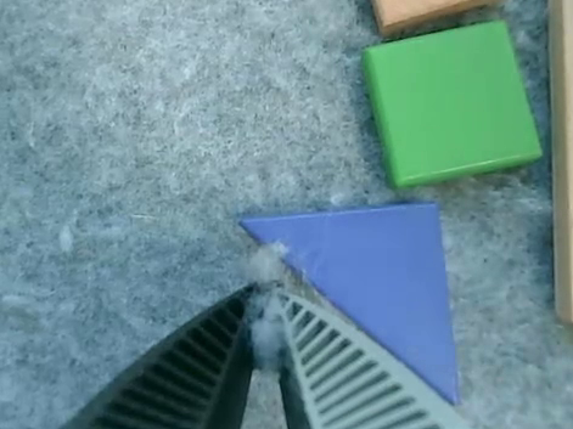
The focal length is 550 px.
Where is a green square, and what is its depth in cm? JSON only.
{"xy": [453, 114], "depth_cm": 12.9}
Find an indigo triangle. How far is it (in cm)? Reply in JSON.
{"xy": [375, 260], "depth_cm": 12.7}
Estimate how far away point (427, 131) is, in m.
0.13
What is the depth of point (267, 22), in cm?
14.6
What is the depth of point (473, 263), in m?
0.13
